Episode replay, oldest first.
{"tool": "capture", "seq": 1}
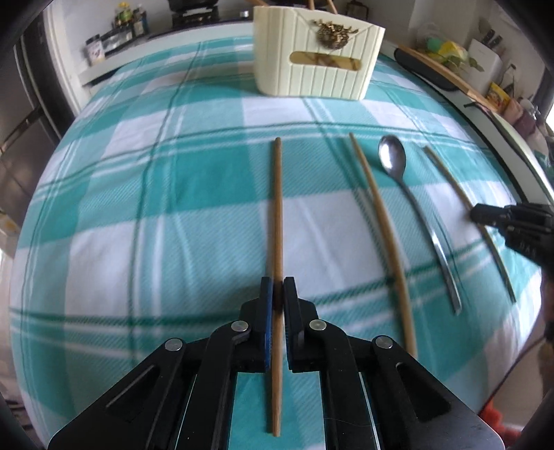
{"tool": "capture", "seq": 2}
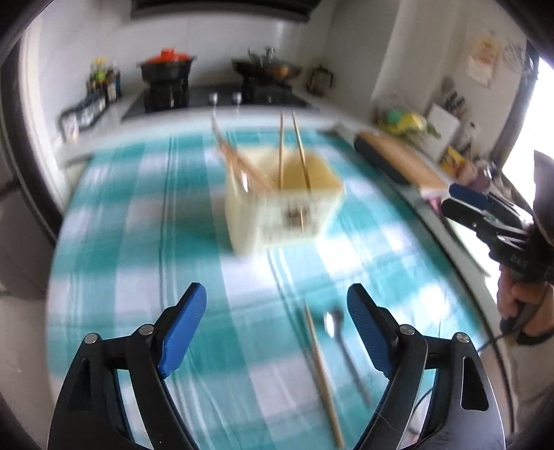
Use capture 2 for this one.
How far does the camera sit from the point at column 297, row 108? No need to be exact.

29 inches

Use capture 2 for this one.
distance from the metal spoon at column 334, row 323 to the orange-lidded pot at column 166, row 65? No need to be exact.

36 inches

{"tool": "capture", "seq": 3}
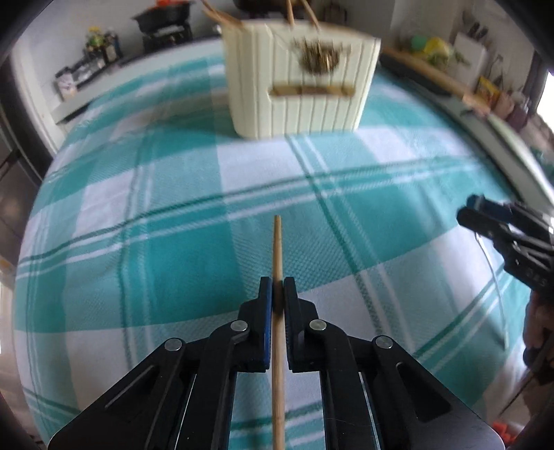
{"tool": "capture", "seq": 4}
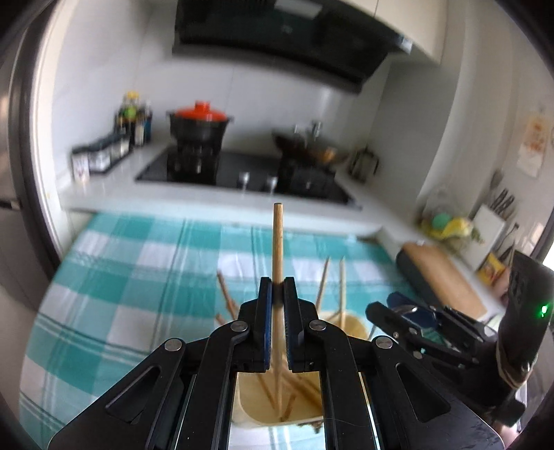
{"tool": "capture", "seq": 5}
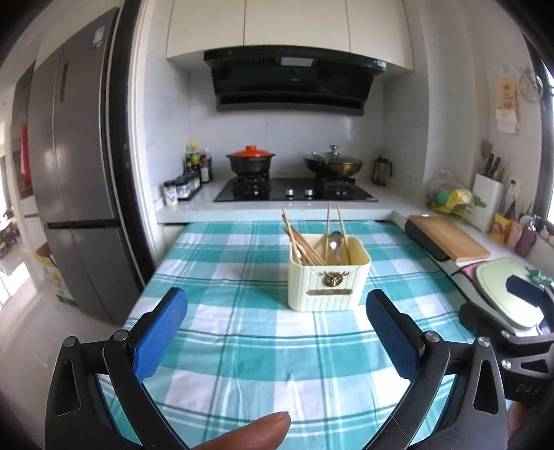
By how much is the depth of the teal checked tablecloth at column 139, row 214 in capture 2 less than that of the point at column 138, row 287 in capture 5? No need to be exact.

21 inches

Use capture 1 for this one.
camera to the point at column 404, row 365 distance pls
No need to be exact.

2 inches

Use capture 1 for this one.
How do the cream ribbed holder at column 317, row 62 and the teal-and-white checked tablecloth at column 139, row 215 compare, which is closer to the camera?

the teal-and-white checked tablecloth

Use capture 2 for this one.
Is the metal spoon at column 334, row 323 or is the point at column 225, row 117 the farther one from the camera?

the point at column 225, row 117

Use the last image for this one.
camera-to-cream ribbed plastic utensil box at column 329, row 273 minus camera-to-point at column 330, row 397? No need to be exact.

5 inches

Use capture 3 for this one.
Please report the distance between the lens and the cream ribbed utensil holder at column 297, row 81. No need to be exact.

7 inches

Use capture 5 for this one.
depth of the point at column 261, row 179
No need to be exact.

42 inches

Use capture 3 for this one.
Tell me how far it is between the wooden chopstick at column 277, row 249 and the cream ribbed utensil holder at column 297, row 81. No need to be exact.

6 inches

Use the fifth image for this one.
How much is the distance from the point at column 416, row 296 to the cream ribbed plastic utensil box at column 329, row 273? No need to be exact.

11 inches

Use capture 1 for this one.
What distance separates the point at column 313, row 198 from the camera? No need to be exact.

6 inches

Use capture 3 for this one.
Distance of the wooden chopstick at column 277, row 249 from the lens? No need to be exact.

5 inches

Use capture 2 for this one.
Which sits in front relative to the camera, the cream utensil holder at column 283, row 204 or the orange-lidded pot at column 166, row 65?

the cream utensil holder

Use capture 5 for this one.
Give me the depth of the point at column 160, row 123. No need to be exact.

31 inches

